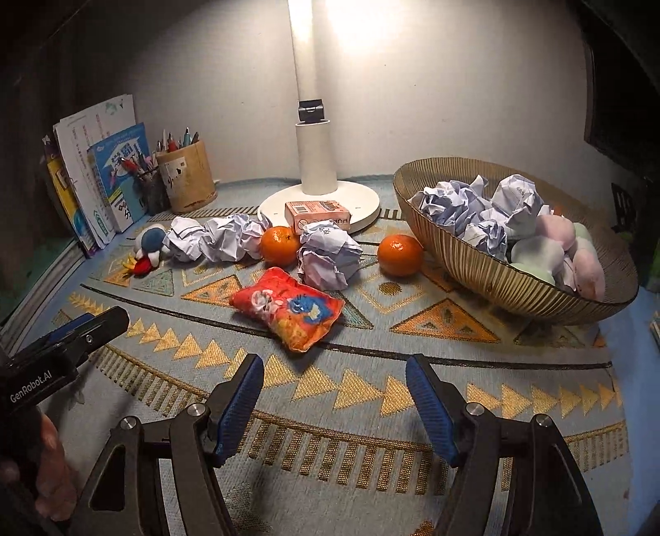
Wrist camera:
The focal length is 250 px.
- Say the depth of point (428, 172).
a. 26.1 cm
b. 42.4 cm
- a
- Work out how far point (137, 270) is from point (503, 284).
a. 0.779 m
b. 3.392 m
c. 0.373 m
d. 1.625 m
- c
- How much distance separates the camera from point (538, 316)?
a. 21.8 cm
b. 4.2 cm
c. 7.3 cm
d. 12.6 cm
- d
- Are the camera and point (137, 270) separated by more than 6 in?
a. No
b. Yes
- b
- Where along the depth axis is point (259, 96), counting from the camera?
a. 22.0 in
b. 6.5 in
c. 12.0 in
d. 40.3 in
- c
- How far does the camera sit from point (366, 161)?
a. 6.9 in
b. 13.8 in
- b
